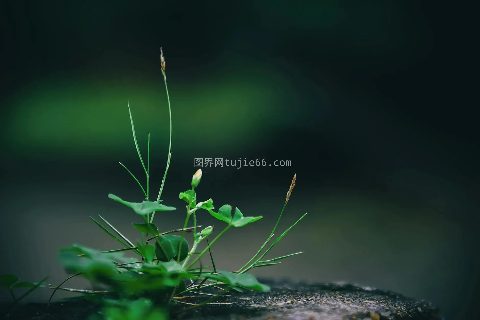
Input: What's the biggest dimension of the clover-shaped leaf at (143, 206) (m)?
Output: 0.019 metres
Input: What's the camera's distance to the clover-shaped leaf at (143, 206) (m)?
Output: 0.123 metres
